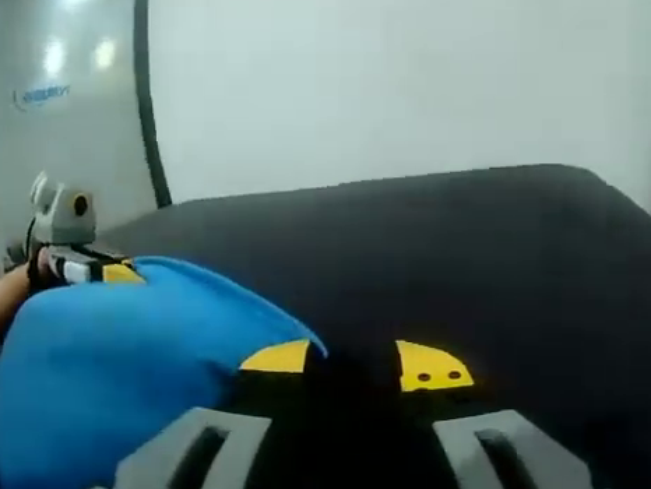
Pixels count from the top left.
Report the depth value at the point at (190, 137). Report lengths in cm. 84.5
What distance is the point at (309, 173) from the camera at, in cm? 66.7
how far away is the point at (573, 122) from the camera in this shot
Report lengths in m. 0.333
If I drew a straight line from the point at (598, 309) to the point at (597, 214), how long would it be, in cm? 14.8
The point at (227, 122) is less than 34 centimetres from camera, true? Nope
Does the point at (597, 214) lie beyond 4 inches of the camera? Yep
